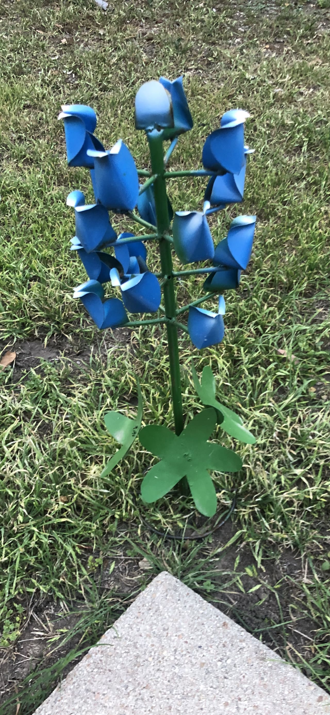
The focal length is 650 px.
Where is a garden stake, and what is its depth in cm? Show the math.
Pixel: (145, 284)
Opposite edges: (145, 84), (209, 531)
Size in the image = √((209 − 145)² + (531 − 84)²) = 452 px
Real size ≈ 68.5 cm
Distance = focal length × real size / size in the image = 650 × 68.5 / 452 = 98.5 cm
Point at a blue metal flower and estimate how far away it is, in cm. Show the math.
Pixel: (116, 177)
Opposite edges: (111, 147), (121, 210)
Size in the image = √((121 − 111)² + (210 − 147)²) = 64 px
Real size ≈ 8.3 cm
Distance = focal length × real size / size in the image = 650 × 8.3 / 64 = 84.3 cm
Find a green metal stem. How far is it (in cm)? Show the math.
Pixel: (169, 274)
Opposite edges: (154, 136), (180, 432)
Size in the image = √((180 − 154)² + (432 − 136)²) = 297 px
Real size ≈ 48.0 cm
Distance = focal length × real size / size in the image = 650 × 48.0 / 297 = 105.1 cm
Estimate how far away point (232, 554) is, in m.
1.320
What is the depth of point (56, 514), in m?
1.396
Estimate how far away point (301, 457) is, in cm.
145.6
